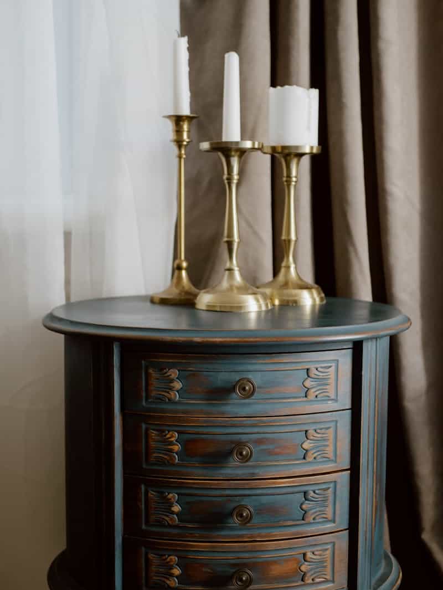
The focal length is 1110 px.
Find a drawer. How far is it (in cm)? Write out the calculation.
Pixel: (236, 445)
Endpoints: (123, 449), (348, 444)
Apparent span = √((348 − 123)² + (449 − 444)²) = 225 px
Real span ≈ 27.7 cm
Depth = focal length × real span / apparent span = 1110 × 27.7 / 225 = 136.7 cm
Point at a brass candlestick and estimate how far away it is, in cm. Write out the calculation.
Pixel: (179, 275)
Endpoints: (178, 304), (181, 114)
Apparent span = √((181 − 178)² + (304 − 114)²) = 190 px
Real span ≈ 27.4 cm
Depth = focal length × real span / apparent span = 1110 × 27.4 / 190 = 160.1 cm
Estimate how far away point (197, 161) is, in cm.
174.4
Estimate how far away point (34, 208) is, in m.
1.665
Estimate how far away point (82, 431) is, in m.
1.414
